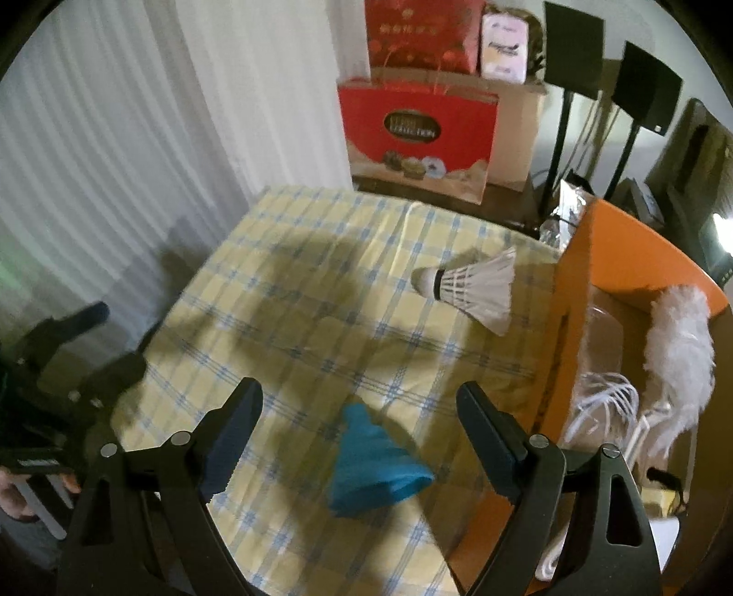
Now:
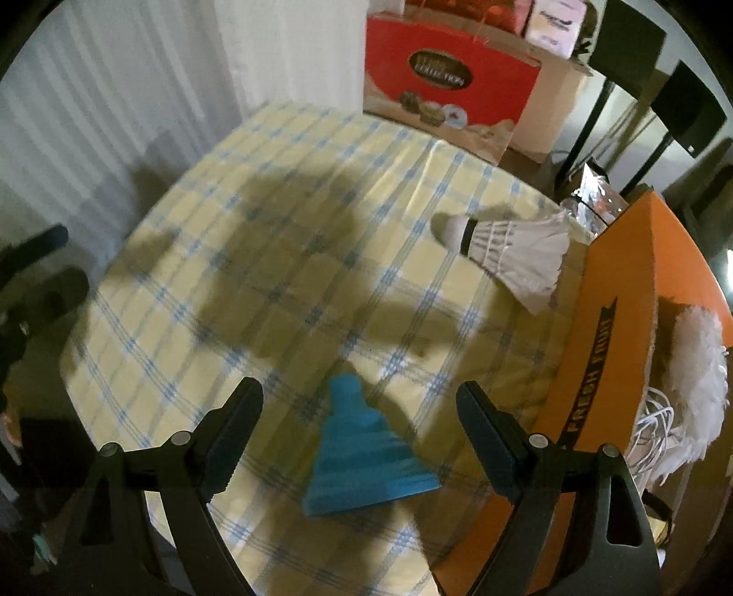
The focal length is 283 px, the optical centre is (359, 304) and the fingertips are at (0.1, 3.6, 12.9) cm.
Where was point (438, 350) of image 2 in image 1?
[426, 377]
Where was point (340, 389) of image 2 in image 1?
[351, 413]
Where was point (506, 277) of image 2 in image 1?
[473, 311]
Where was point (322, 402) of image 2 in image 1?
[340, 427]
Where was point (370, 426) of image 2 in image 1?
[373, 436]
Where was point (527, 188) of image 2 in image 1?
[493, 228]
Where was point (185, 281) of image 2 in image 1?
[223, 348]
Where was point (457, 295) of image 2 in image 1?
[438, 332]
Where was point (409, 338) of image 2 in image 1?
[402, 371]
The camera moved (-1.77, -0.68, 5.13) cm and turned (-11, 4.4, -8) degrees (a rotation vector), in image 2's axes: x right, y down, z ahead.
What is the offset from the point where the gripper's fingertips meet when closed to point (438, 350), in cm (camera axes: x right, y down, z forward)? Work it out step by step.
Match in image 1: (426, 377)
Lens distortion: small
Corrected for the turn = (426, 377) rotated by (11, -4.4, 8) degrees = (395, 327)
Shift in x = 395 - 438 = -43 px
Pixels from centre = 395 - 359 = 36 px
Depth = (focal length · move right - pixels from centre · move ahead) / shift = (283 · (-1.77) - 36 · 5.13) / (-43) = (-500.91 - 184.68) / (-43) = -685.59 / (-43) = 15.9 cm
Right of the camera ≈ 4.7 cm
Down from the camera ≈ 2.7 cm
From the fingertips = (right, down, depth) - fingertips = (4.7, 2.7, 15.9) - (0.1, 3.6, 12.9) = (4.6, -0.9, 3.0) cm
Between the fingers? no
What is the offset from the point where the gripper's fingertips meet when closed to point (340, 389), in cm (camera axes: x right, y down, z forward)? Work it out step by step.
Match in image 1: (351, 413)
Lens distortion: too large to triangulate
Depth by eye ≈ 13.7 cm
Right of the camera = (x - centre x) · depth / focal length = (340 - 359) · 13.7 / 283 = -0.9 cm
Down from the camera = (y - centre y) · depth / focal length = (389 - 304) · 13.7 / 283 = 4.1 cm
From the fingertips = (right, down, depth) - fingertips = (-0.9, 4.1, 13.7) - (0.1, 3.6, 12.9) = (-1.0, 0.5, 0.8) cm
Between the fingers? maybe
